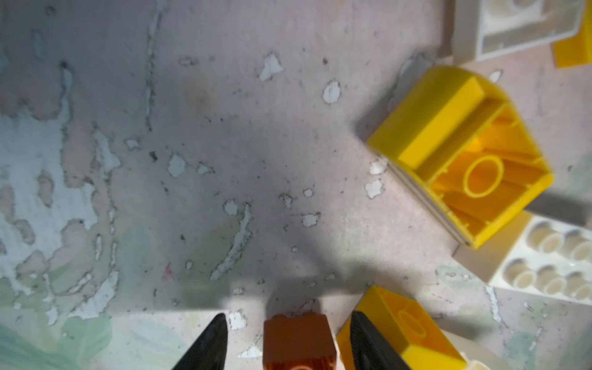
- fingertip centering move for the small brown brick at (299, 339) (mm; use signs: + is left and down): -5, 5
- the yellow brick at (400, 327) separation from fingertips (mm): 46
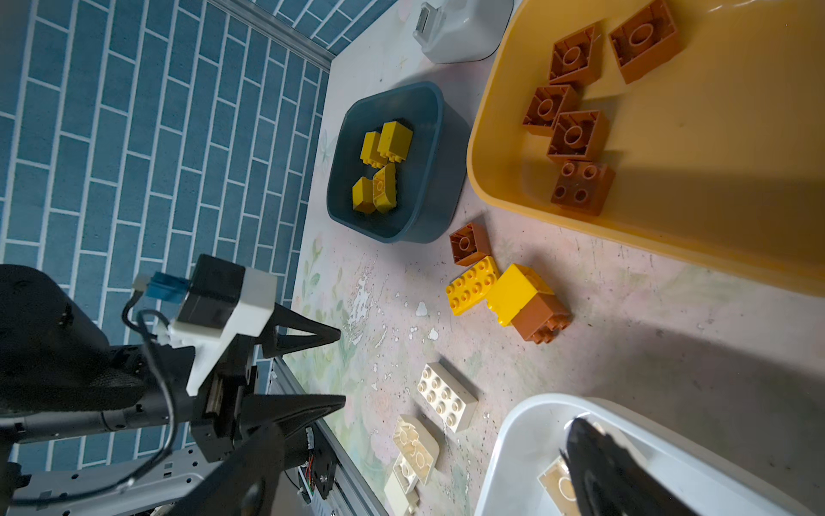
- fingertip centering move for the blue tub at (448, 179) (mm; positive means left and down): -36, -28
